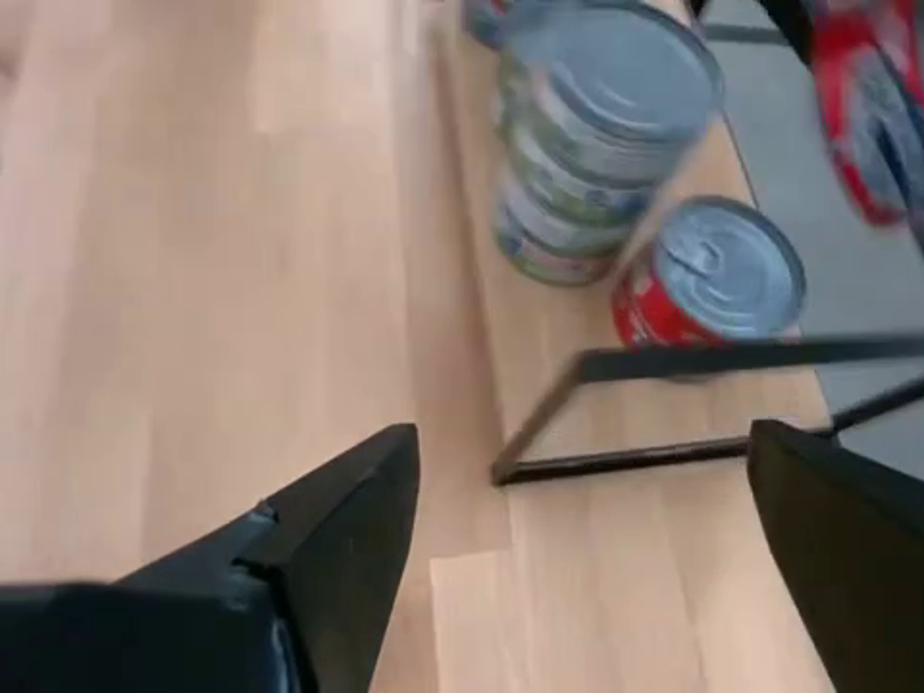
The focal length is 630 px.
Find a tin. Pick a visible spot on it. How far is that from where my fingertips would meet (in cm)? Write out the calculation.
Where the fingertips would meet: pixel (576, 455), depth ≈ 10.9 cm
Tin: pixel (711, 282), depth ≈ 32.1 cm
Forward = object depth − fingertip depth = 32.1 − 10.9 = 21.2 cm
Right of the fingertips ≈ 9.0 cm
Down from the fingertips ≈ -5.3 cm
Distance = √(forward² + right² + down²) = √(21.2² + 9.0² + (-5.3)²) = 23.6 cm
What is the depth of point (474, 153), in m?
0.406
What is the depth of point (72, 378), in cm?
33.7
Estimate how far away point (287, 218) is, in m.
0.405
